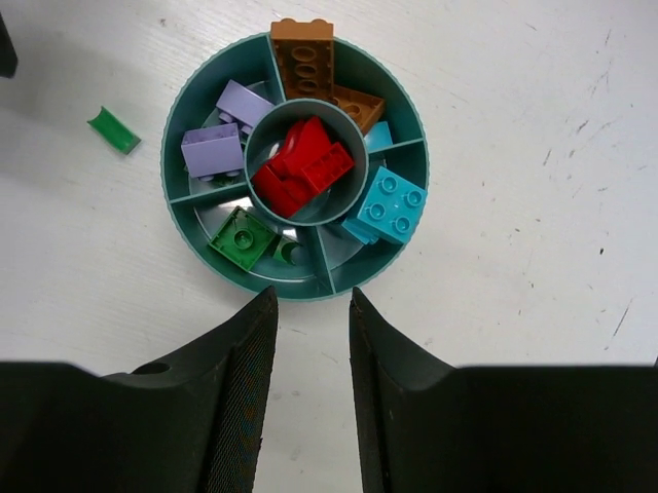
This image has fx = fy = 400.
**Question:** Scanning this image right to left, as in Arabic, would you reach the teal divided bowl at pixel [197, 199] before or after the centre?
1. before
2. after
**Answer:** 2

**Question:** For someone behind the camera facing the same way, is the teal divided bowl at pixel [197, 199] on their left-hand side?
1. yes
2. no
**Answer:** 1

